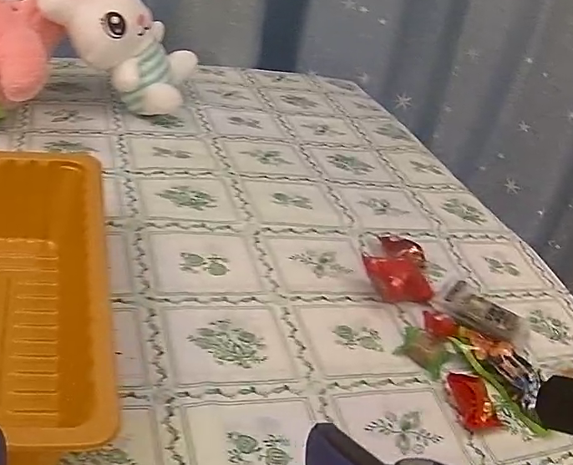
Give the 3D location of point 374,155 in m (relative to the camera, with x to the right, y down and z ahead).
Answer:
(0.104, -0.090, 0.723)

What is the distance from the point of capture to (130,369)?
1.225ft

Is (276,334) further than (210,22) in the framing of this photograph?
No

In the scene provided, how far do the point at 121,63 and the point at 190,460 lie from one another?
17.36 inches

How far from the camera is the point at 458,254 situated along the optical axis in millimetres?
590

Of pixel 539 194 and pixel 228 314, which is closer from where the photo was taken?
pixel 228 314

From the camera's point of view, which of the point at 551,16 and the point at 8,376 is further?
the point at 551,16

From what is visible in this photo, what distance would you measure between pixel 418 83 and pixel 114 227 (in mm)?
708

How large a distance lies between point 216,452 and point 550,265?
1.147 metres

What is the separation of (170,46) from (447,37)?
0.455 meters

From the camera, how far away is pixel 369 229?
0.581 metres

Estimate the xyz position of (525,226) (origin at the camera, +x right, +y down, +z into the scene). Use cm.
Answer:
(45.0, -1.7, 110.7)

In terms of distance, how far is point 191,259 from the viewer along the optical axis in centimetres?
48.1

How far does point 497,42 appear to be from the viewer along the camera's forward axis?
966 millimetres

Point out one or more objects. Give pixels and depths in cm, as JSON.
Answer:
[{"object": "white bunny plush", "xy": [129, 34], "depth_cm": 61.3}, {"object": "floral tablecloth", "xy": [217, 253], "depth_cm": 49.3}]

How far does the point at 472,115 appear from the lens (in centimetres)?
104.3

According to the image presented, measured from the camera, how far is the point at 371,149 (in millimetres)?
733

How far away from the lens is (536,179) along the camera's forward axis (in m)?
1.060
